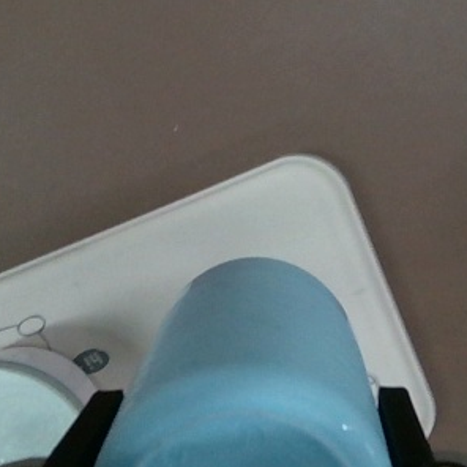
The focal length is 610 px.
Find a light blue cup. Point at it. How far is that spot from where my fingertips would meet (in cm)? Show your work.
Where the fingertips would meet: at (252, 413), depth: about 16.4 cm
Light blue cup: at (245, 444), depth: about 10.8 cm
Ahead = object depth - fingertip depth = 10.8 - 16.4 = -5.6 cm
Right of the fingertips: about 0.2 cm
Down from the fingertips: about -1.6 cm
Straight-line distance = sqrt(ahead^2 + right^2 + down^2) = sqrt((-5.6)^2 + 0.2^2 + (-1.6)^2) = 5.8 cm
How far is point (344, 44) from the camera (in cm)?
38.0
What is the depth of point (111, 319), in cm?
39.8
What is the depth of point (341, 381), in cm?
12.4
